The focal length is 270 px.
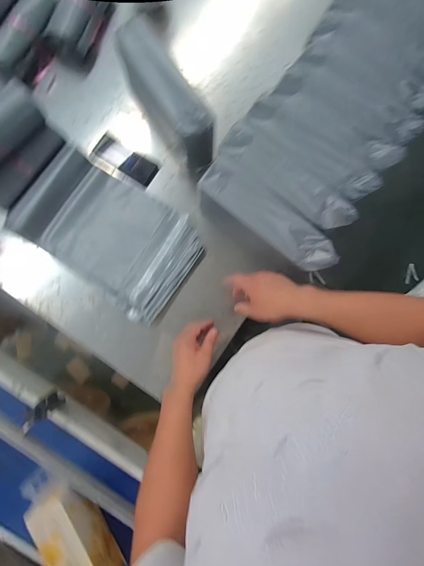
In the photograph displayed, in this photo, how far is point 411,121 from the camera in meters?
0.574

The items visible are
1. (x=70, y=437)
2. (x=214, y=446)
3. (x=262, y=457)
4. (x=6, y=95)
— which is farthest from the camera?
(x=70, y=437)

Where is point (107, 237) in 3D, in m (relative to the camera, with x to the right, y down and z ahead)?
(-0.252, -0.109, 0.652)

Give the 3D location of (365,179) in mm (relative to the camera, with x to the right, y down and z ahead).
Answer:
(318, -214, 556)

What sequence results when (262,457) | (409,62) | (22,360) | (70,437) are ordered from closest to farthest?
(262,457)
(409,62)
(70,437)
(22,360)

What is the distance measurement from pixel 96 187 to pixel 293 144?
47.0 centimetres

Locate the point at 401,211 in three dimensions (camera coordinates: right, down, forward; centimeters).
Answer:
(106.4, -39.9, 151.4)

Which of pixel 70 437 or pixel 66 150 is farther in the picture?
pixel 70 437

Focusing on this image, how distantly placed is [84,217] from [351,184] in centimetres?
60.8

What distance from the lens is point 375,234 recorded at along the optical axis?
1615mm

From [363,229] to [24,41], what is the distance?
5.673 feet

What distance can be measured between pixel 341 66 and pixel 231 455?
0.800 m

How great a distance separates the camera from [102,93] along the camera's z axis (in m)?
0.727

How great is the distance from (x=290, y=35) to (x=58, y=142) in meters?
0.715

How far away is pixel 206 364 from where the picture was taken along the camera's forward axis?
1.679 ft

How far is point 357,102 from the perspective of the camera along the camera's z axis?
608 millimetres

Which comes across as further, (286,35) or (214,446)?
(286,35)

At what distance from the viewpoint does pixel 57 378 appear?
1395 mm

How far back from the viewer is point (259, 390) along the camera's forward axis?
324 mm

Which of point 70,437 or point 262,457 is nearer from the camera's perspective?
point 262,457

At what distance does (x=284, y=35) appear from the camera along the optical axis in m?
0.782

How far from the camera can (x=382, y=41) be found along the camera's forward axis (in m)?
0.624

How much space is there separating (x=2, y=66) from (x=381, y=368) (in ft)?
3.386
